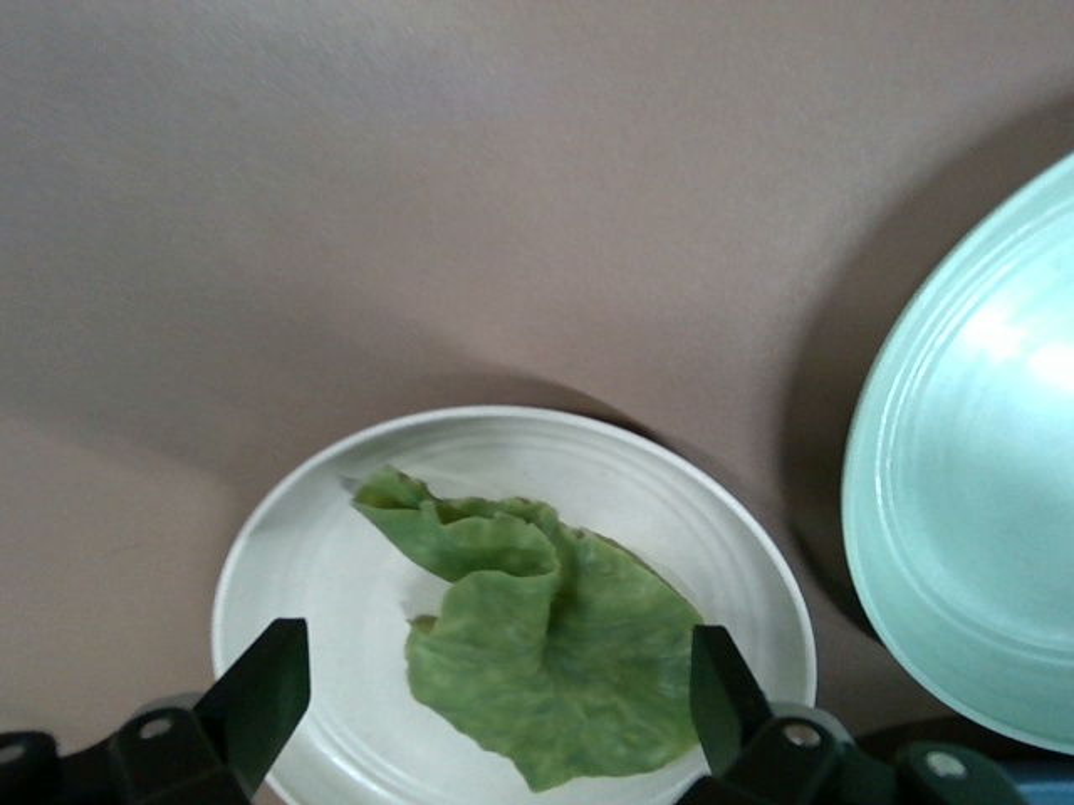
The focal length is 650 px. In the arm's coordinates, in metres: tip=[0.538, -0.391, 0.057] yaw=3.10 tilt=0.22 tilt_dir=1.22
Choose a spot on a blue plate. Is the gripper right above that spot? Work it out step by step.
Blue plate: at (960, 451)
Spot straight below the gripper: (515, 581)
Offset right in the picture ≈ 0.129 m
Offset up in the picture ≈ 0.039 m
Picture right, in the arm's axes = (cos(yaw), sin(yaw)) = (cos(3.10), sin(3.10)) = (-0.999, 0.042)
Picture up, in the arm's axes = (-sin(yaw), cos(yaw)) = (-0.042, -0.999)
Move = offset right · picture right + offset up · picture up = 0.129 · (-0.999, 0.042) + 0.039 · (-0.042, -0.999) = (-0.131, -0.034) m
Target = tip + move = (0.538, -0.391) + (-0.131, -0.034) = (0.407, -0.425) m
Length of the move = √((-0.131)² + (-0.034)²) = 0.135 m
Lined up (within 0.02 m)? 0.135 ≥ 0.02, so no
